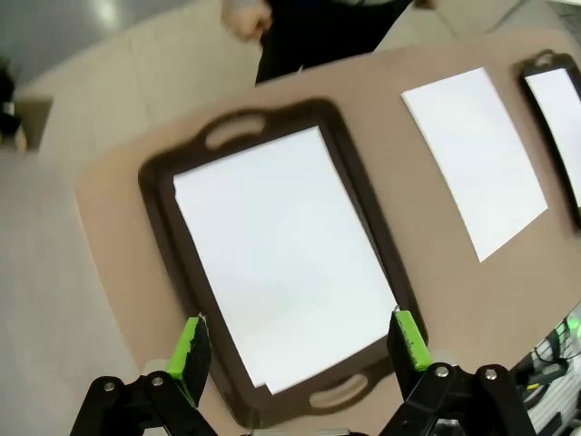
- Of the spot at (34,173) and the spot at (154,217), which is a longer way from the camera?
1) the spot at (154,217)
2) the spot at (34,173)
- 2
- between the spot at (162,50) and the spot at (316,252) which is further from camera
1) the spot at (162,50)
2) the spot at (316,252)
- 1
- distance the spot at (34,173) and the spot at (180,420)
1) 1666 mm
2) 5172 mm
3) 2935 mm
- 1
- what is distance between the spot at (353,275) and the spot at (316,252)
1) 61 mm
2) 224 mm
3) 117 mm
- 1
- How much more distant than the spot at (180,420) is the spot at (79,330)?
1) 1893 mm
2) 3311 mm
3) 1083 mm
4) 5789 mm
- 3
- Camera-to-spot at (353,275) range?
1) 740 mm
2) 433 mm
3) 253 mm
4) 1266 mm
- 2
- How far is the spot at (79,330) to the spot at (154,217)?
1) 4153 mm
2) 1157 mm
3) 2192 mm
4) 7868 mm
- 2
